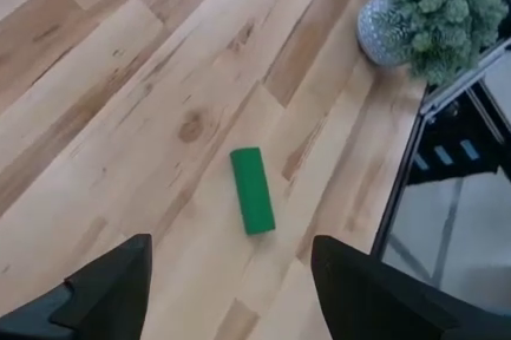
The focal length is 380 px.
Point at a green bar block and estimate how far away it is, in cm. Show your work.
Position in the image: (247, 162)
Endpoints: (244, 147), (261, 233)
Apparent span = √((261 - 244)² + (233 - 147)²) = 88 px
Actual span ≈ 7.7 cm
Distance from the camera = focal length × actual span / apparent span = 380 × 7.7 / 88 = 33.2 cm
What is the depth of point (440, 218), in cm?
224.9
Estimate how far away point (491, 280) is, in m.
2.440
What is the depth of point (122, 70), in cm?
30.1
